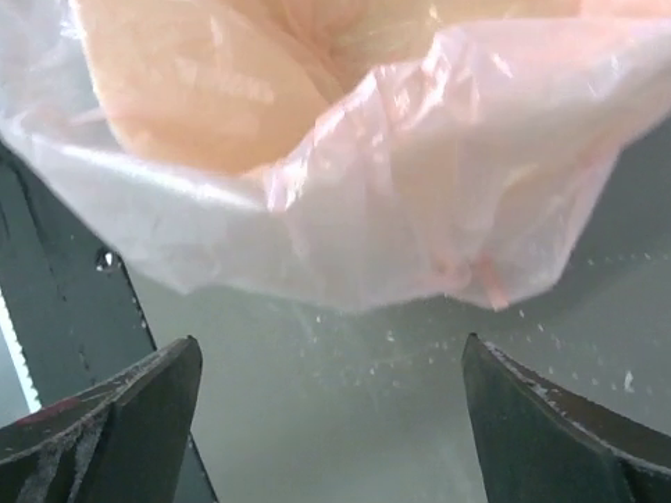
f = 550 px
need distance the spot at (336, 314) to the spot at (538, 157)
Options: 25.7 centimetres | 11.8 centimetres | 5.4 centimetres
25.7 centimetres
Compare the spot at (489, 153) with the rail located at (53, 288): which one is closer to the camera?
Options: the spot at (489, 153) | the rail located at (53, 288)
the spot at (489, 153)
What's the z-distance of the spot at (538, 157) from the camera?
Options: 17.8 centimetres | 75.0 centimetres | 153.9 centimetres | 36.5 centimetres
17.8 centimetres
Does the camera see the spot at (553, 314) at a greater distance than the spot at (229, 309)?
Options: Yes | No
No
distance from camera to the spot at (403, 431)?
Options: 84.9 centimetres | 39.0 centimetres
39.0 centimetres
